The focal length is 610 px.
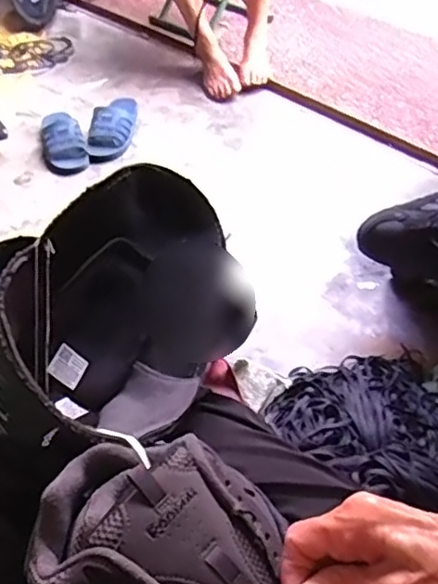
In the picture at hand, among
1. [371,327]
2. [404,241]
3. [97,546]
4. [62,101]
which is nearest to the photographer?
[97,546]

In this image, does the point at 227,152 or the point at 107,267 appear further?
the point at 227,152

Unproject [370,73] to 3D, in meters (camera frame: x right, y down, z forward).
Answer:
(0.425, -0.604, 1.821)

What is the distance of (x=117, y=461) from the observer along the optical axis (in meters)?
0.36

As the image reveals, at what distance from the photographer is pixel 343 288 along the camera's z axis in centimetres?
120.3

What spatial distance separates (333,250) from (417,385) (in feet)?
1.28

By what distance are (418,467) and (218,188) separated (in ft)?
2.94

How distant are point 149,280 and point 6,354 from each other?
0.556 ft

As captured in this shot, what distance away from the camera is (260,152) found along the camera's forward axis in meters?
1.56

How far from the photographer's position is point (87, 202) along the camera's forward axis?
490mm

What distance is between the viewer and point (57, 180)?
1.48 meters

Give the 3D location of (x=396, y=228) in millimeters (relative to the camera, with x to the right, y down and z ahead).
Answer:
(287, -98, 1017)

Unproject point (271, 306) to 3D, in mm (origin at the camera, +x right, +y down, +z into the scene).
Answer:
(102, 32, 1200)

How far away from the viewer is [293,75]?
1.81 m

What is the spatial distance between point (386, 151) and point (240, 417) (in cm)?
117.3

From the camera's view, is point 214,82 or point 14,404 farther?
point 214,82

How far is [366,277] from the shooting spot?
1212mm

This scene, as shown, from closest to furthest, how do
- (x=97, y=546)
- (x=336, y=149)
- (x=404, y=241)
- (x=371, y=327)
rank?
(x=97, y=546) → (x=404, y=241) → (x=371, y=327) → (x=336, y=149)

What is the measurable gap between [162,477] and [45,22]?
6.738 feet

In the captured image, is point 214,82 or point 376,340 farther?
point 214,82

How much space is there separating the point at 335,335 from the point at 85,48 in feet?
4.35

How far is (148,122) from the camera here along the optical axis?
1.65 metres

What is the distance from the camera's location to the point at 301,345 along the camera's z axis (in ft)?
3.64
